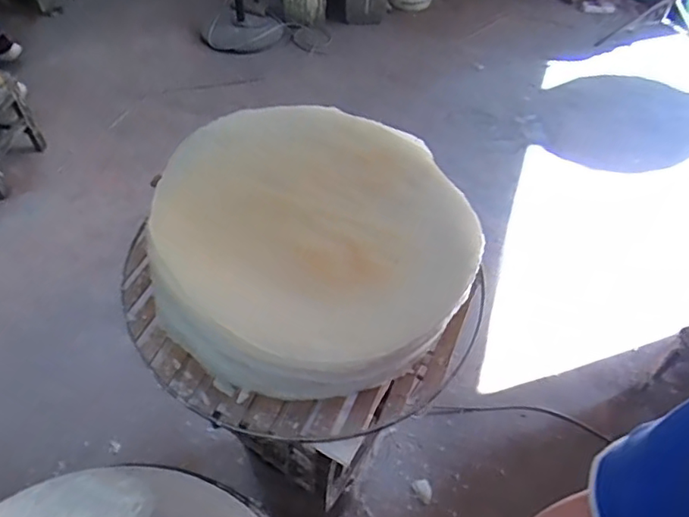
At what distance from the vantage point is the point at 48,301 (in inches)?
72.85

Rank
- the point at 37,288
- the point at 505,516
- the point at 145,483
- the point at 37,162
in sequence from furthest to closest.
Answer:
the point at 37,162 → the point at 37,288 → the point at 505,516 → the point at 145,483

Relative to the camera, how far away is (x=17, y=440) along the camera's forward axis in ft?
4.69

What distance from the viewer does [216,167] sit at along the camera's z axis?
2.339 feet

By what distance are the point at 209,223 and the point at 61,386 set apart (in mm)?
1104

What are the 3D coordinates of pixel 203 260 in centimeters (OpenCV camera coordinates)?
(-15.4, 0.2, 62.9)

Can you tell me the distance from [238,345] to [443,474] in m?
1.05

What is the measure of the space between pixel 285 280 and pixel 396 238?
143mm

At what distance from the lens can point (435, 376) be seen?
2.255 feet

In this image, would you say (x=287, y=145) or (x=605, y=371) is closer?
(x=287, y=145)

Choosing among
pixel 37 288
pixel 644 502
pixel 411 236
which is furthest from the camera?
pixel 37 288

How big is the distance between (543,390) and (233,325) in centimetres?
128.4

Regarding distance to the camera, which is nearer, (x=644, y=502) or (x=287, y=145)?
(x=644, y=502)

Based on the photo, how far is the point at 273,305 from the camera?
611 mm

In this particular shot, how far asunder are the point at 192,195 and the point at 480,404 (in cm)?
118.1

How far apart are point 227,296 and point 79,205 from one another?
158.4 cm

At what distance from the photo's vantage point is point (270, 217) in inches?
27.16

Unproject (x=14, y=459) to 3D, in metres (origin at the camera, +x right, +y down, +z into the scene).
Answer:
(-0.810, 0.493, 1.413)

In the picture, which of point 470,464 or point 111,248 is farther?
point 111,248

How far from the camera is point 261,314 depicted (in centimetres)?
60.2

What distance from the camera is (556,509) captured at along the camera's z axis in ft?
1.30

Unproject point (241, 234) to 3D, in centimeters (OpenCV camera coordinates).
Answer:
(-11.9, -2.8, 66.4)

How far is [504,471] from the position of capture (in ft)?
4.80
